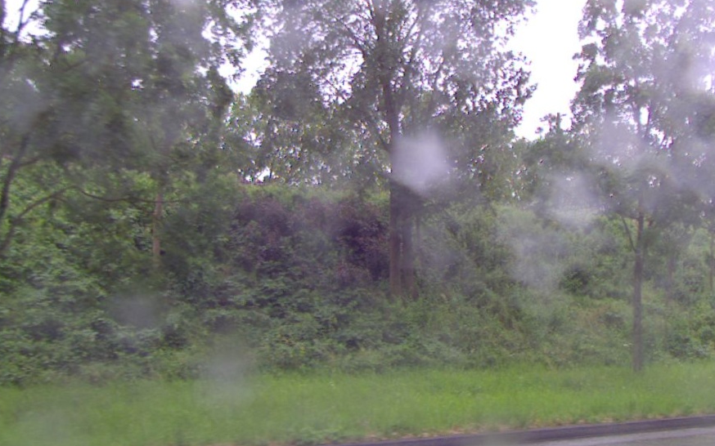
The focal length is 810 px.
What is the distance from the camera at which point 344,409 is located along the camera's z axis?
11.4 m

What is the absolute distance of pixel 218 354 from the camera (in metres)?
16.9

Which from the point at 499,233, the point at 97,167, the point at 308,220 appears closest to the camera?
the point at 97,167

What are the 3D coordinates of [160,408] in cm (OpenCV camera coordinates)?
(-282, 254, 1124)

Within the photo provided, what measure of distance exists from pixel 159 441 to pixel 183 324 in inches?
351

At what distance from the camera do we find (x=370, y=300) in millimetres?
22244

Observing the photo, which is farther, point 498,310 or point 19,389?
point 498,310

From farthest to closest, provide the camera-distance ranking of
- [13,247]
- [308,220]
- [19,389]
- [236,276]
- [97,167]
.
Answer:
[308,220]
[236,276]
[13,247]
[97,167]
[19,389]

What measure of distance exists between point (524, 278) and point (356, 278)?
288 inches

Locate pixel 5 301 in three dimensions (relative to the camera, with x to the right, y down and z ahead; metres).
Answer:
(-7.78, 1.65, 17.38)

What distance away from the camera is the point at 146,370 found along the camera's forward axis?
1597 centimetres

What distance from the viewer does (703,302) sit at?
2906 cm

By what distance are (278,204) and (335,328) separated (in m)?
6.40

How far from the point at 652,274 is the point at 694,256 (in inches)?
206

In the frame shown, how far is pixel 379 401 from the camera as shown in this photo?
12522 millimetres

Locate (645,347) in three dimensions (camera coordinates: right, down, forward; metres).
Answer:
(7.16, 3.00, 20.17)

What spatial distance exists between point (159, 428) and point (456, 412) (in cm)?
462

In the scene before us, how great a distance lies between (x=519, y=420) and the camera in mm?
12271

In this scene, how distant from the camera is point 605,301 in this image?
2665cm

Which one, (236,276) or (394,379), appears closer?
(394,379)

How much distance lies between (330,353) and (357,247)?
7.94m

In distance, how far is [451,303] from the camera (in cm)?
2388
